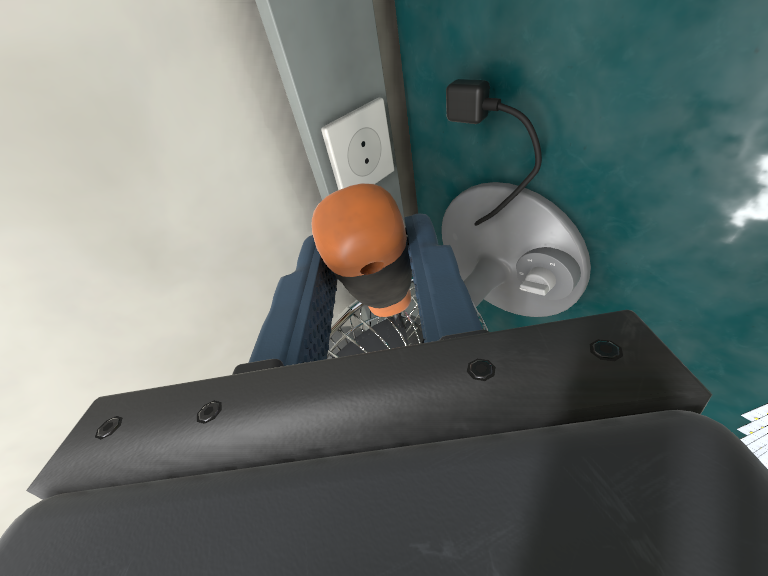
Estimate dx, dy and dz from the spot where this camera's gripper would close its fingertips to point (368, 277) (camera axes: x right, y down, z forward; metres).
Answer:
(0.000, 0.015, -0.025)

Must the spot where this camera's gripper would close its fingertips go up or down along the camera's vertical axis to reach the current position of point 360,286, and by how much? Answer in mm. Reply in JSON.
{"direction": "down", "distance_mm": 19}

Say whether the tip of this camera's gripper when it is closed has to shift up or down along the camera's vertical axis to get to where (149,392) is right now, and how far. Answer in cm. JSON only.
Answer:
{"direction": "down", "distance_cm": 4.1}

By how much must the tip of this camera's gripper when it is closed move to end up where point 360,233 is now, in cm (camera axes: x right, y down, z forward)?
(-0.1, 0.2, -4.1)

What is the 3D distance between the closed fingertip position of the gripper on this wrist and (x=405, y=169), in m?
0.407

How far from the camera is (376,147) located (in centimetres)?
38.3

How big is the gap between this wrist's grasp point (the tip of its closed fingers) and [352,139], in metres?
0.245

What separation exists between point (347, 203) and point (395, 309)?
89mm

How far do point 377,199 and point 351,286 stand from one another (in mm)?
37

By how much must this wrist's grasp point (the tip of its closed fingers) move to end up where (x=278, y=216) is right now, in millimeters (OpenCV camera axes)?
(-116, -63, 245)

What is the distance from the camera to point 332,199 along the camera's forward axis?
11.6cm

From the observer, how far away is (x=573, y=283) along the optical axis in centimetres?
38.8

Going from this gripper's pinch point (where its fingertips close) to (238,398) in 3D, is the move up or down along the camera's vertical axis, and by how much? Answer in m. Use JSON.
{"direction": "down", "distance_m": 0.040}

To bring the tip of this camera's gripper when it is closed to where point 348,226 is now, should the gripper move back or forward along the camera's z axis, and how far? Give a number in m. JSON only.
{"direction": "back", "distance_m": 0.040}

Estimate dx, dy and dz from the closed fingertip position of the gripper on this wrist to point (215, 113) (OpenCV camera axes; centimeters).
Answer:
(-14.5, -13.7, 15.6)

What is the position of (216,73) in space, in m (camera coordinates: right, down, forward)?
(-0.144, -0.184, 0.295)

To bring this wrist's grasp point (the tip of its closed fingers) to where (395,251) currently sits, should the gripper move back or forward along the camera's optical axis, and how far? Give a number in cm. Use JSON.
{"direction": "back", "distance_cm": 3.4}

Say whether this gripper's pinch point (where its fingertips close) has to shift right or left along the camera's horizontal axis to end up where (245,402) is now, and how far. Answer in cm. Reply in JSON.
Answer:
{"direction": "left", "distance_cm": 2.0}

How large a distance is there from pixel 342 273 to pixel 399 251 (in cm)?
2.1

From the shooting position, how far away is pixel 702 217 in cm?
29.7
